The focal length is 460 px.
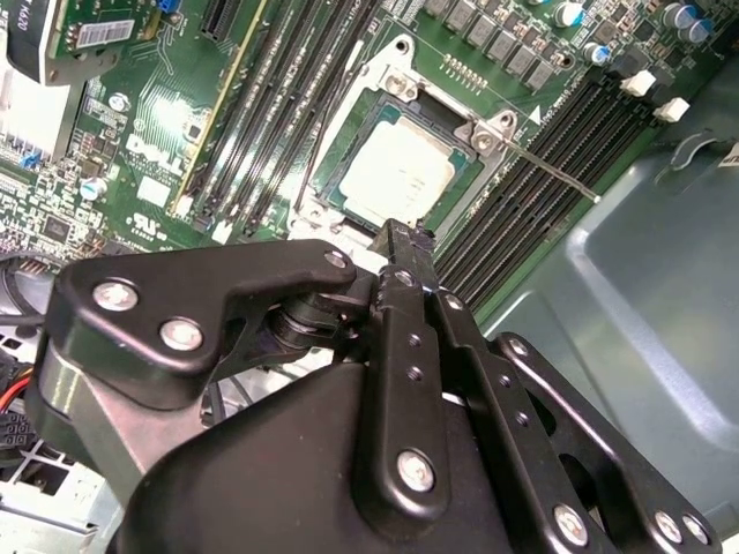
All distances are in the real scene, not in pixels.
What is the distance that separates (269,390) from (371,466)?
0.843 ft

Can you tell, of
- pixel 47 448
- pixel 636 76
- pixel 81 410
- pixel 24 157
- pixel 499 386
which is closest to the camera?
pixel 81 410

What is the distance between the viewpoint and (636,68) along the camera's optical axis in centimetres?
18.0

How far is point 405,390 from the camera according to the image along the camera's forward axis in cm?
7.8

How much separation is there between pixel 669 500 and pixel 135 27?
0.677 feet

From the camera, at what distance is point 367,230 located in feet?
0.739

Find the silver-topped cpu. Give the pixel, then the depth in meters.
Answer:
(398,173), 0.206 meters

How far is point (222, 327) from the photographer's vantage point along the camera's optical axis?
2.97 inches

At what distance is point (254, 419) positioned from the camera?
67 mm

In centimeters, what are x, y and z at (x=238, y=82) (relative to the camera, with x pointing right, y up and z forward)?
(-5.3, 7.9, 18.7)

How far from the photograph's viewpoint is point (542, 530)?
63 millimetres

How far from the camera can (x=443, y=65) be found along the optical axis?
0.190 metres

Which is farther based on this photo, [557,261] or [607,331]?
[557,261]

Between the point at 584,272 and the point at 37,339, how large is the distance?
31.4cm

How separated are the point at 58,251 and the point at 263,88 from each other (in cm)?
14.2

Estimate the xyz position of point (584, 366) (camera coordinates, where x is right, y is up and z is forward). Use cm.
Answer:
(8.8, -3.7, 18.5)

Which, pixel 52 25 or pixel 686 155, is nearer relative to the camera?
pixel 52 25

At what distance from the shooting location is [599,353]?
18.1cm
